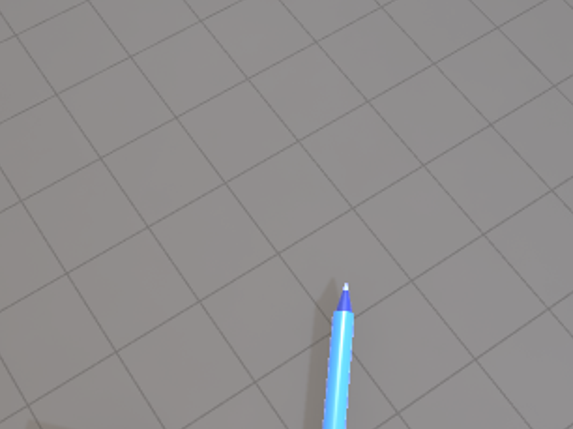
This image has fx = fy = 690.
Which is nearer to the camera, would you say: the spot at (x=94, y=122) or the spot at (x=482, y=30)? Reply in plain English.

The spot at (x=94, y=122) is closest.

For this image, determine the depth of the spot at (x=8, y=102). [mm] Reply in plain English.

I'd say 384 mm.

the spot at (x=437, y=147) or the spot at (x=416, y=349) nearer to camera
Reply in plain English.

That would be the spot at (x=416, y=349).

